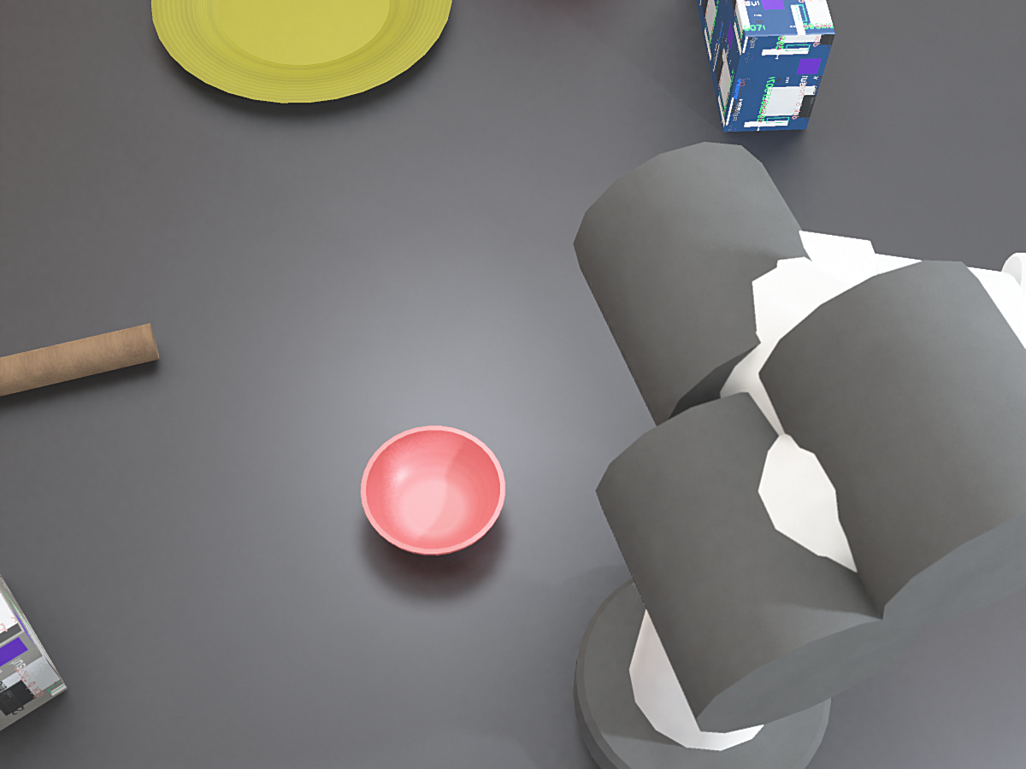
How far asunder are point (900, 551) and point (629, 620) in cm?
26.8

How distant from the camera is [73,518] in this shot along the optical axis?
83.9 centimetres

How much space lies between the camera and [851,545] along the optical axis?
1.841 feet

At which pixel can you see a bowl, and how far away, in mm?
(433, 490), 851 mm

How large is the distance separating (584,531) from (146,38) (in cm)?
54.2

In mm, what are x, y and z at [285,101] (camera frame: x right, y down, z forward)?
(-171, -213, 1011)

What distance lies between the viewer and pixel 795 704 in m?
0.63

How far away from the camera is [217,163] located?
39.21 inches

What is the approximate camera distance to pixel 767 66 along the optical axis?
968 mm

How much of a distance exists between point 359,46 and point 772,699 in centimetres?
65.4

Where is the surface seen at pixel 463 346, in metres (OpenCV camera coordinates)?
(-0.033, -0.026, 0.915)

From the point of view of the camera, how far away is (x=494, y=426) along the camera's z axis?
2.892ft

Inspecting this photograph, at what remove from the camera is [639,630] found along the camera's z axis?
2.531 ft

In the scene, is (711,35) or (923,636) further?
(711,35)

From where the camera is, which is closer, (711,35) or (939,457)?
(939,457)

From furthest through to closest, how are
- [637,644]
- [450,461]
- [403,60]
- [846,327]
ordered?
[403,60]
[450,461]
[637,644]
[846,327]

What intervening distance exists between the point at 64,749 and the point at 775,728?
400 millimetres

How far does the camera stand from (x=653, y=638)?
67.2 centimetres
